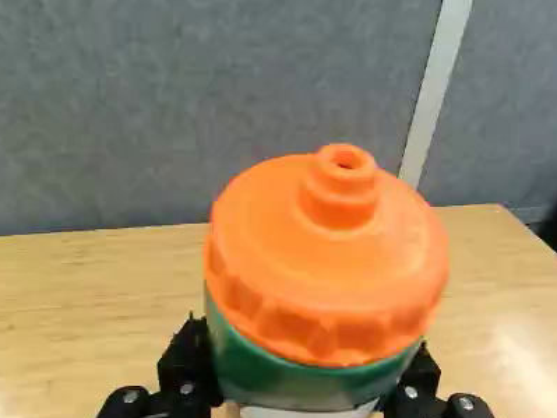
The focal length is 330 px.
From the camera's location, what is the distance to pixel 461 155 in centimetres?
55.7

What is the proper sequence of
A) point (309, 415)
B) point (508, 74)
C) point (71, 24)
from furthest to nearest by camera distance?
point (508, 74) → point (71, 24) → point (309, 415)

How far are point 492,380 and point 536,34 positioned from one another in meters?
0.464

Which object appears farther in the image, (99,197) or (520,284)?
(99,197)

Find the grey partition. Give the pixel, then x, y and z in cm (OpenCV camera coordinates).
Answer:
(116, 66), at (-19.2, -16.7, 43.0)

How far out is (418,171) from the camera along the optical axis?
562 millimetres

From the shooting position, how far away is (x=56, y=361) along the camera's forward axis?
0.333 metres

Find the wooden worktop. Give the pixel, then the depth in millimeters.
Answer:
(21, 361), 333 millimeters

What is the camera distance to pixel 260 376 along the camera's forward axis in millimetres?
84

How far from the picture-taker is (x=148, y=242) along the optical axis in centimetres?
49.1

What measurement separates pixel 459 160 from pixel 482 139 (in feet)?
0.147

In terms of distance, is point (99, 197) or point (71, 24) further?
point (99, 197)

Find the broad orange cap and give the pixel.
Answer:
(313, 277)

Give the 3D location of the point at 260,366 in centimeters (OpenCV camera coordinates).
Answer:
(-0.5, 4.0, 8.1)

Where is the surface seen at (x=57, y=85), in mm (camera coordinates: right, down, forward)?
(-263, -145, 433)

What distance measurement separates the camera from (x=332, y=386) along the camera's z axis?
0.264 ft

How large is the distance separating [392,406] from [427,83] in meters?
0.483

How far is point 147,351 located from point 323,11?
436 millimetres

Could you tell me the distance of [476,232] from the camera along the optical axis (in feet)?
1.686

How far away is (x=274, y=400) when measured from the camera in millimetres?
90

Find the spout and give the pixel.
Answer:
(341, 178)
